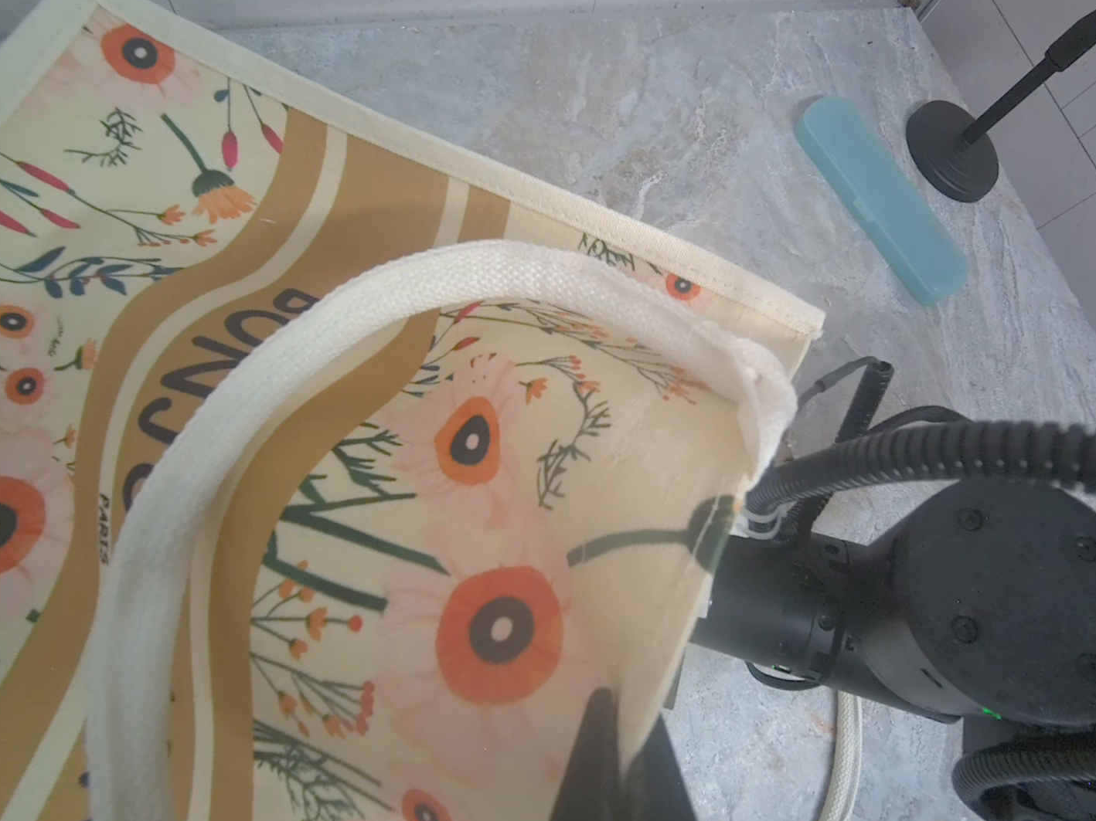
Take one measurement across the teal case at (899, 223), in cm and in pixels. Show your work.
Physical size: about 22.2 cm
Edges: (812, 103), (951, 294)
Size in pixels = sqrt((951 - 812)^2 + (294 - 103)^2) = 236 px
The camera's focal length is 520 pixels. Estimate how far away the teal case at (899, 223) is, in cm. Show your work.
Distance = focal length * physical size / size in pixels = 520 * 22.2 / 236 = 48.9 cm
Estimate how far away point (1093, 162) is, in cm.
57.4
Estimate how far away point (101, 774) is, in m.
0.11
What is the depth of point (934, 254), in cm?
51.1
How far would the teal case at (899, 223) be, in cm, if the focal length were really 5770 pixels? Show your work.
Distance = focal length * physical size / size in pixels = 5770 * 22.2 / 236 = 542.8 cm
